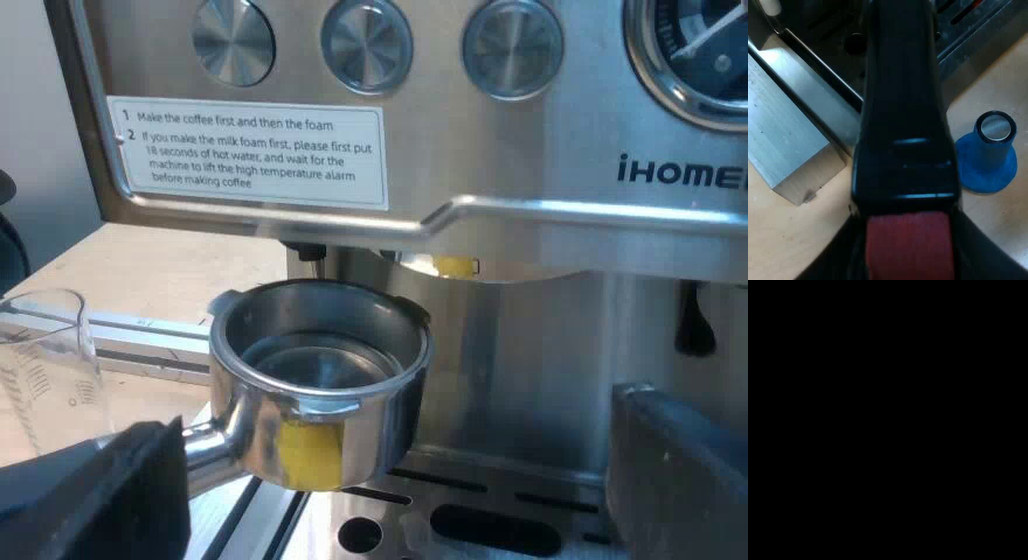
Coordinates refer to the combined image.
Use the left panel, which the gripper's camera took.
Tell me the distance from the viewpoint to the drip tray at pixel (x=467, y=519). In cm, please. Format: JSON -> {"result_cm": 31.7}
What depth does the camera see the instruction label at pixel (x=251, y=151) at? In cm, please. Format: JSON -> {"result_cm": 17.1}
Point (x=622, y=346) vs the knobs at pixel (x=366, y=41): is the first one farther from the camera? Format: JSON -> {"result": true}
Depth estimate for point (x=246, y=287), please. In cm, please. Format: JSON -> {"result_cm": 61.5}
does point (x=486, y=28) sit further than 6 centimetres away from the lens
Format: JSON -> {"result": true}
